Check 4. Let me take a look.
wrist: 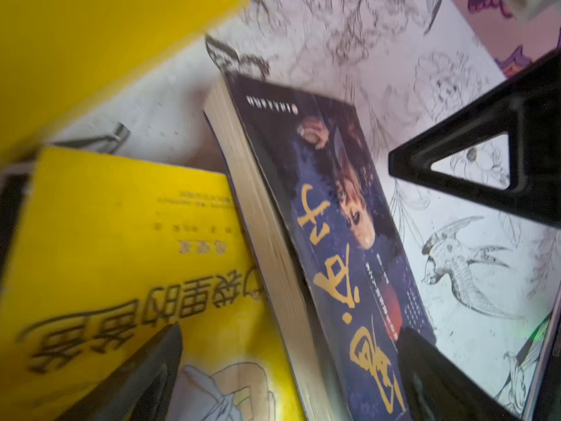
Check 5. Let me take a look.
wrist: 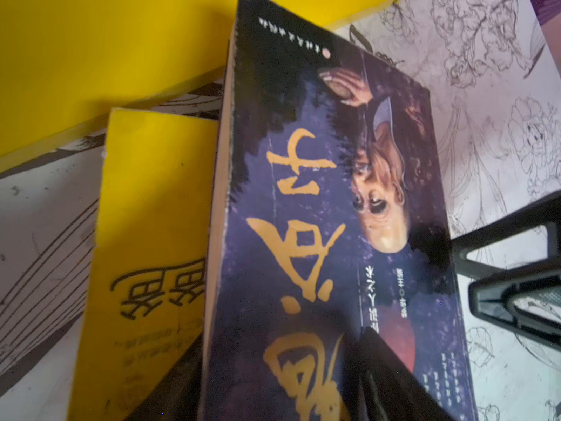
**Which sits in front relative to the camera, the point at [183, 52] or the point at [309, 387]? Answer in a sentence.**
Of the two, the point at [183, 52] and the point at [309, 387], the one nearest the camera is the point at [309, 387].

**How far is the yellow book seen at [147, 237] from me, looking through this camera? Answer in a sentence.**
From the lens, the yellow book seen at [147, 237] is about 8.7 cm away.

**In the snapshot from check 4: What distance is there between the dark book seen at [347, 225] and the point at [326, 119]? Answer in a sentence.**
The dark book seen at [347, 225] and the point at [326, 119] sit about 8.0 cm from each other.

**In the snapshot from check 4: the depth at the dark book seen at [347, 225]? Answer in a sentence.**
The estimated depth of the dark book seen at [347, 225] from the camera is 16.0 cm.

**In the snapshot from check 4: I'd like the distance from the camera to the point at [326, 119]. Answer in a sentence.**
The camera is separated from the point at [326, 119] by 18.2 cm.

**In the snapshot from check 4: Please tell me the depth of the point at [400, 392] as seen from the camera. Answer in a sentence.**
Relative to the camera, the point at [400, 392] sits at a depth of 14.0 cm.

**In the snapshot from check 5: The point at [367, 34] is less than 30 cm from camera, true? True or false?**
True.

